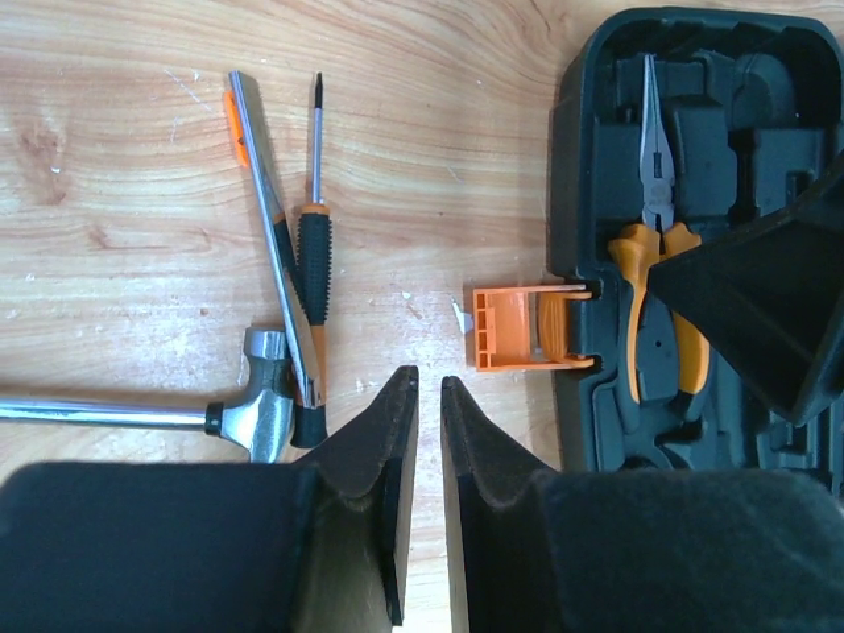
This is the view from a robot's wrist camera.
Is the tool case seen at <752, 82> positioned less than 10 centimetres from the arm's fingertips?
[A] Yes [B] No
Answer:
B
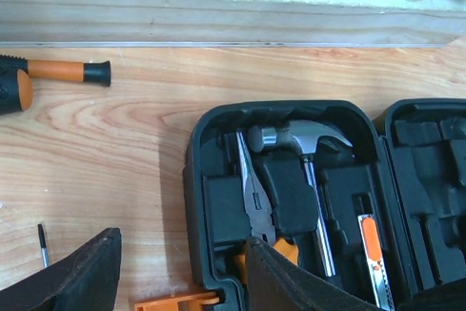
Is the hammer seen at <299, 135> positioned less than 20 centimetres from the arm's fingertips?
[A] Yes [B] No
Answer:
A
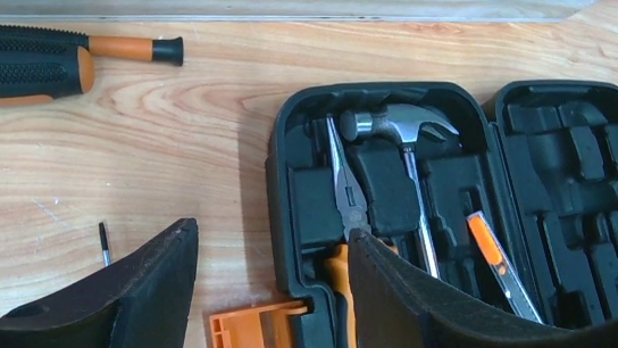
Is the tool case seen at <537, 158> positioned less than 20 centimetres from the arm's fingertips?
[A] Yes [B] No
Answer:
B
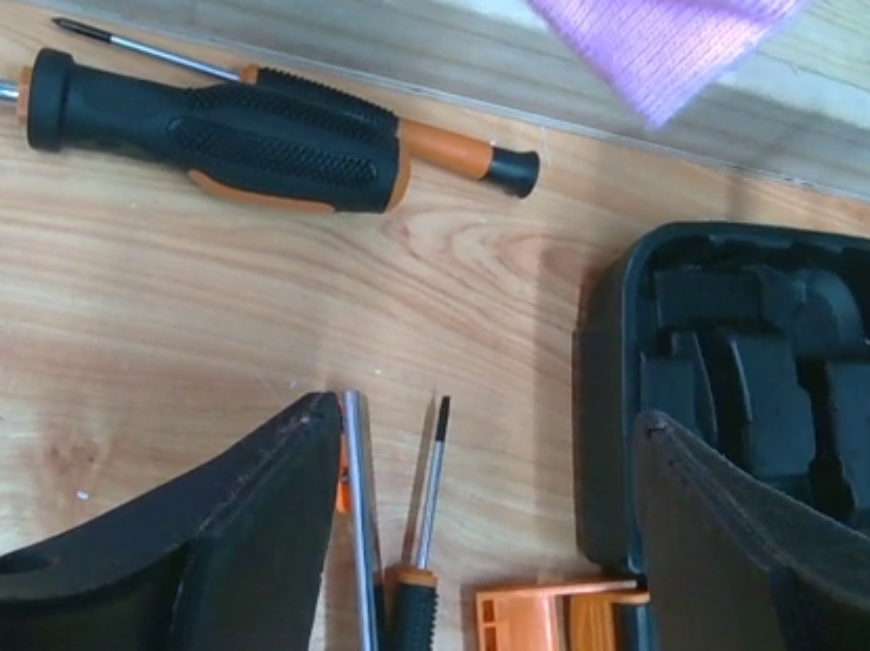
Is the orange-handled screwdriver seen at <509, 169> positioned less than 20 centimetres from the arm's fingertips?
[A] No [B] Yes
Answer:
B
